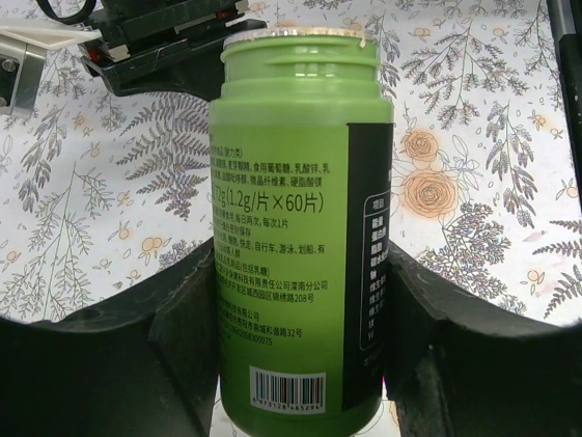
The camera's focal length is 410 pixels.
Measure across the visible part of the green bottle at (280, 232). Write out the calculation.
Actual size: about 4.5 cm
Edge pixels: (214, 232), (387, 232)
Size in the image = 387 - 214 = 173 px
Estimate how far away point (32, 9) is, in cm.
44.7
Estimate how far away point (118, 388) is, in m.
0.060
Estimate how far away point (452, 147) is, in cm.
32.3
